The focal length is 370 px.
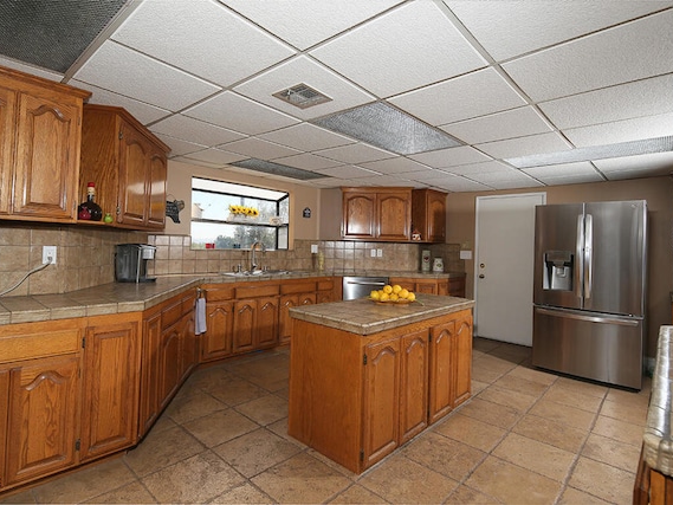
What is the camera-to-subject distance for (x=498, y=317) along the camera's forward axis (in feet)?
17.5

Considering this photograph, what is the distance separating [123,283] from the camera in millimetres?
3068

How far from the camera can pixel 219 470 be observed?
207 cm

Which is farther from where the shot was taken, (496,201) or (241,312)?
(496,201)

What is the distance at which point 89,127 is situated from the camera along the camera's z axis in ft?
7.94

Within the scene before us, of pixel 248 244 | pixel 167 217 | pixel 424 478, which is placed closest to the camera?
pixel 424 478

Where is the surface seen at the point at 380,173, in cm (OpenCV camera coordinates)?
(53, -96, 446)

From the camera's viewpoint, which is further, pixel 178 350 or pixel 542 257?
pixel 542 257

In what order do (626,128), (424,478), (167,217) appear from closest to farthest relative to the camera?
1. (424,478)
2. (626,128)
3. (167,217)

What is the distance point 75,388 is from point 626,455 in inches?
131

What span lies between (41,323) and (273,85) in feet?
5.80

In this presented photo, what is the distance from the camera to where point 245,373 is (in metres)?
3.65

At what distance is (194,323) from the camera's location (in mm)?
3478

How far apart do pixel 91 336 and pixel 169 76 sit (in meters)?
1.50

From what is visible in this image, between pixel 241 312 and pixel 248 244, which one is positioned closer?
pixel 241 312

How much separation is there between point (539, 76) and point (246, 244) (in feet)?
12.3

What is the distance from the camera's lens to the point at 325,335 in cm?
220

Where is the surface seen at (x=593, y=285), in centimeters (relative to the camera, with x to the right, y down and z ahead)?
(256, 33, 373)

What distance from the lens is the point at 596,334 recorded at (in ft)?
12.3

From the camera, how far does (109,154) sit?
247 cm

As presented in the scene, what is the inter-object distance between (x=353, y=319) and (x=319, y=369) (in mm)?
396

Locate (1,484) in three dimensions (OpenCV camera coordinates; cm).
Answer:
(-161, 112, 172)

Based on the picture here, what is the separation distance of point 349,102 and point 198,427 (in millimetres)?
2433
